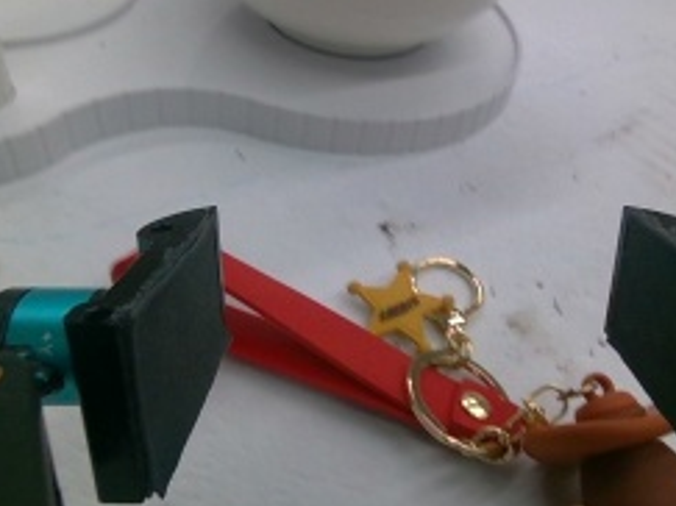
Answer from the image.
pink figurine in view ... No.
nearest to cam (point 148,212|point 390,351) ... Point 390,351.
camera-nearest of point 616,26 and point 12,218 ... Point 12,218.
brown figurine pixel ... 641,493
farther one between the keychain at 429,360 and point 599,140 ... Point 599,140.
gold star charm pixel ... 401,307
